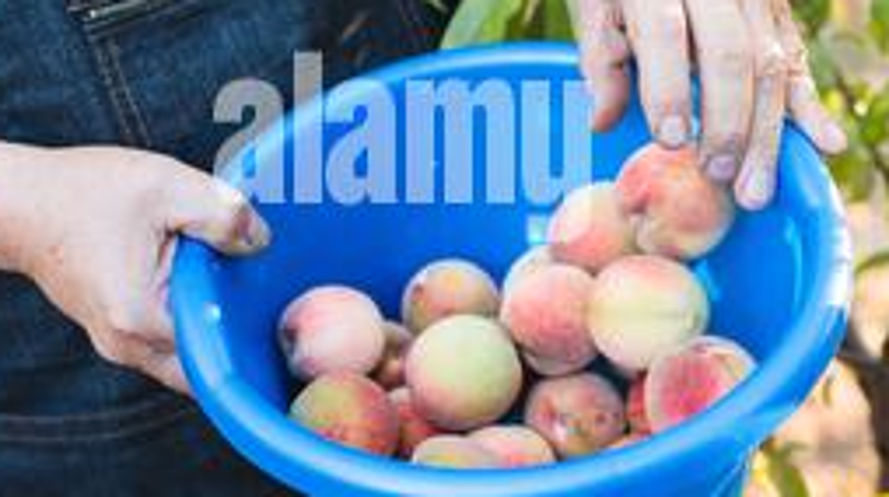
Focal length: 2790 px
> For this image, determine the depth of the peach at [645, 309]. (Unit: metres) Answer in JSON.
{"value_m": 1.45}
> the depth at point [369, 148] (metres)? Answer in JSON.
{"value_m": 1.50}
> Camera distance of point [145, 236] (metres)? Answer in JSON.
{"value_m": 1.41}
> How far away from the viewer does point [190, 22] sit (metres)? Answer in JSON.
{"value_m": 1.57}
> Estimate depth: point [309, 208]. (Unit: metres) Answer in JSON.
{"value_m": 1.50}
> I'd like to know the distance between the peach at [645, 309] and point [309, 208]. (Unit: metres) Answer in JSON.
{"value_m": 0.19}
> How long would a straight line from point [190, 22] to point [145, 236] be (metres)? Answer in JSON.
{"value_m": 0.20}
